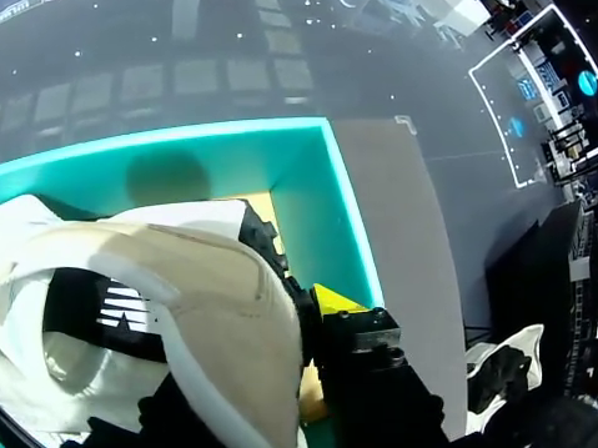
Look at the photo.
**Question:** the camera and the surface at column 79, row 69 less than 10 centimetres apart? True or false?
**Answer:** False.

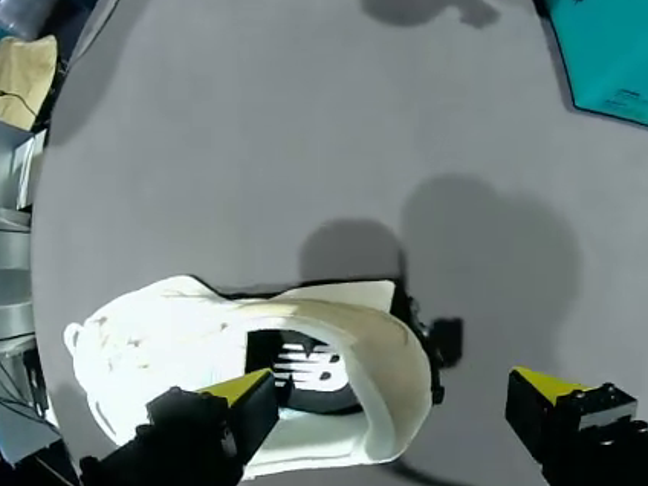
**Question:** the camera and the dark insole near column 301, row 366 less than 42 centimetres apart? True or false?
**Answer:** True.

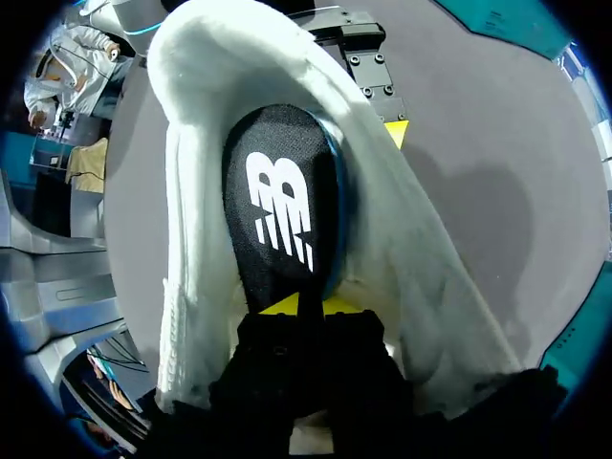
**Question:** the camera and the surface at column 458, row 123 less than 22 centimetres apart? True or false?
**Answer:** True.

